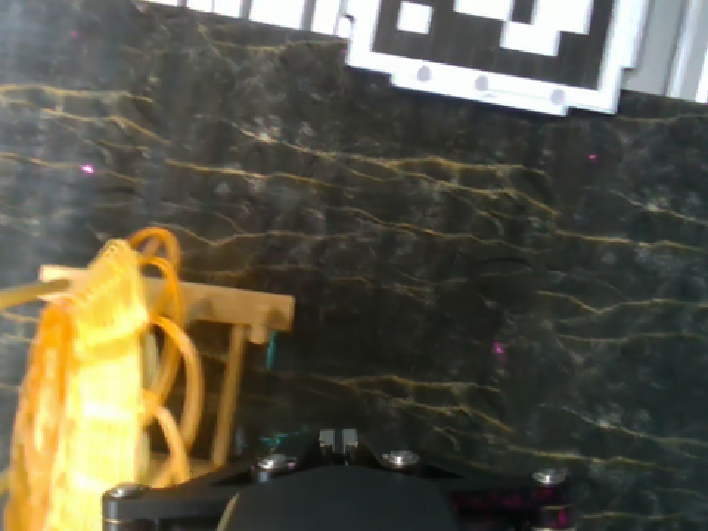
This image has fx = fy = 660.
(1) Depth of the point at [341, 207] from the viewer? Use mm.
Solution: ~431 millimeters
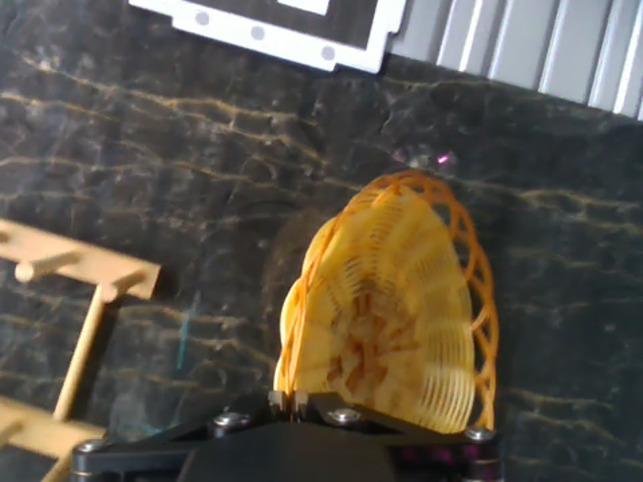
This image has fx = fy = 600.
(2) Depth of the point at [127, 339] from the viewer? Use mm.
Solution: ~403 millimeters
